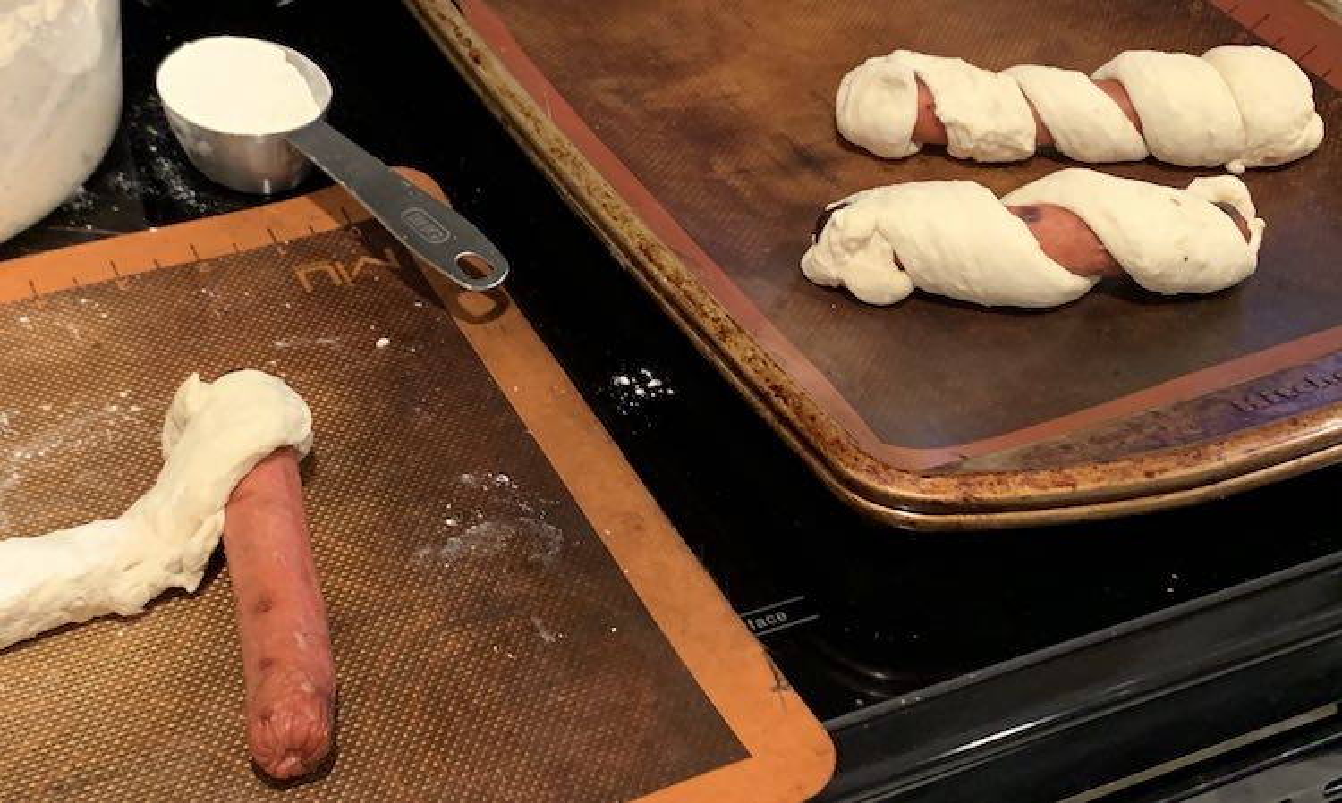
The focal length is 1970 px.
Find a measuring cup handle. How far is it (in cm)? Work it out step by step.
Position in the image: (403, 208)
Edge pixels: (299, 129), (501, 281)
Span in pixels = sqrt((501 - 299)**2 + (281 - 129)**2) = 253 px
Physical span ~ 8.5 cm
Distance = focal length * physical span / span in pixels = 1970 * 8.5 / 253 = 66.2 cm
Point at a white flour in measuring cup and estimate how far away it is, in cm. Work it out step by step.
Position in the image: (237, 86)
Edge pixels: (160, 70), (321, 108)
Span in pixels = sqrt((321 - 160)**2 + (108 - 70)**2) = 165 px
Physical span ~ 6.0 cm
Distance = focal length * physical span / span in pixels = 1970 * 6.0 / 165 = 71.6 cm
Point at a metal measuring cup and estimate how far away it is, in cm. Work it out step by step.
Position in the image: (348, 172)
Edge pixels: (154, 83), (505, 262)
Span in pixels = sqrt((505 - 154)**2 + (262 - 83)**2) = 394 px
Physical span ~ 13.5 cm
Distance = focal length * physical span / span in pixels = 1970 * 13.5 / 394 = 67.5 cm
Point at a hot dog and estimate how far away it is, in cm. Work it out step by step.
Position in the image: (1065, 236)
Edge pixels: (818, 226), (1248, 236)
Span in pixels = sqrt((1248 - 818)**2 + (236 - 226)**2) = 430 px
Physical span ~ 14.8 cm
Distance = focal length * physical span / span in pixels = 1970 * 14.8 / 430 = 67.8 cm
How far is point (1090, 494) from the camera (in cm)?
59.0
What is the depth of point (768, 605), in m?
0.60
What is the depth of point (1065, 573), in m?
0.62
